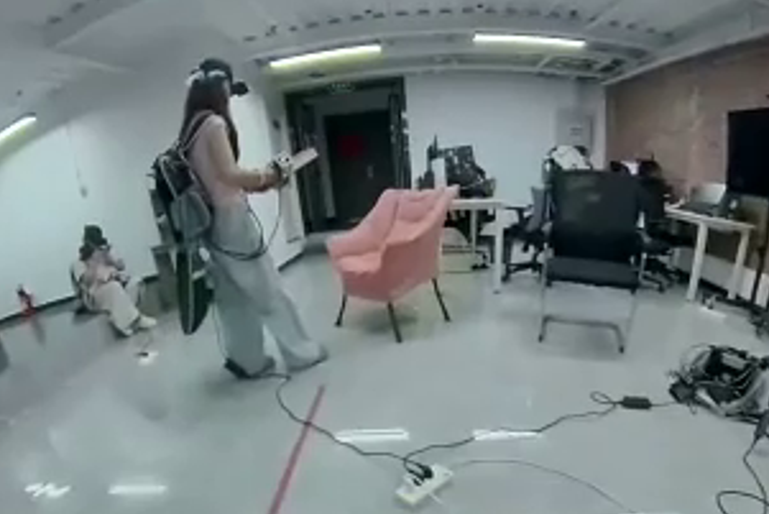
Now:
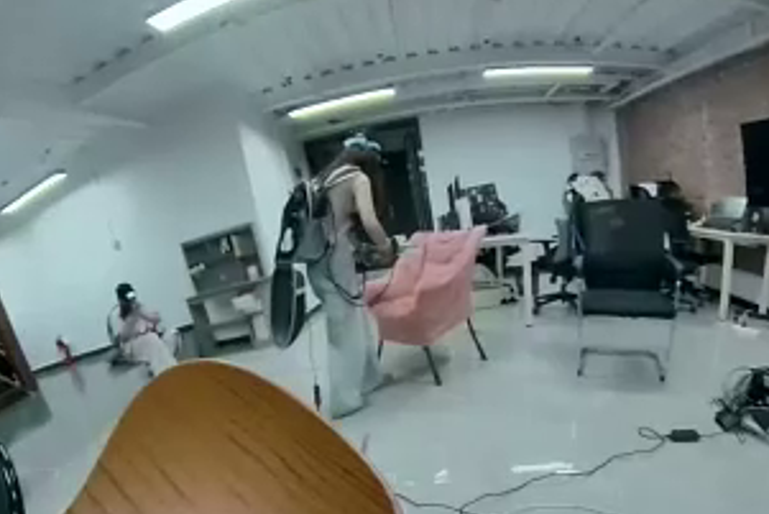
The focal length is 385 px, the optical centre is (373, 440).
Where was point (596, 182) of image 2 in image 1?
[577, 155]
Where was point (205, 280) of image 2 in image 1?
[172, 229]
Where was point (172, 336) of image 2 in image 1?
[135, 285]
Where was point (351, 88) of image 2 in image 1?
[336, 42]
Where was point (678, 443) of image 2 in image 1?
[629, 409]
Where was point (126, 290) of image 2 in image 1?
[96, 233]
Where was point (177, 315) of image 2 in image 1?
[142, 265]
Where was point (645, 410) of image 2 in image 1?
[600, 376]
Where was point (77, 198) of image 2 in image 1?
[46, 142]
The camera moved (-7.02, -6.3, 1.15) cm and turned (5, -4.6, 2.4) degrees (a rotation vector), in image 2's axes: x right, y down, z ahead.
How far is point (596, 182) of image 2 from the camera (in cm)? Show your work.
Same point in image 1: (577, 155)
Lens distortion: too large to triangulate
Estimated depth ~ 257.7 cm
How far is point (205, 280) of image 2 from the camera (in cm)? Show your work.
Same point in image 1: (172, 229)
Lens distortion: too large to triangulate
Estimated depth ~ 387.7 cm
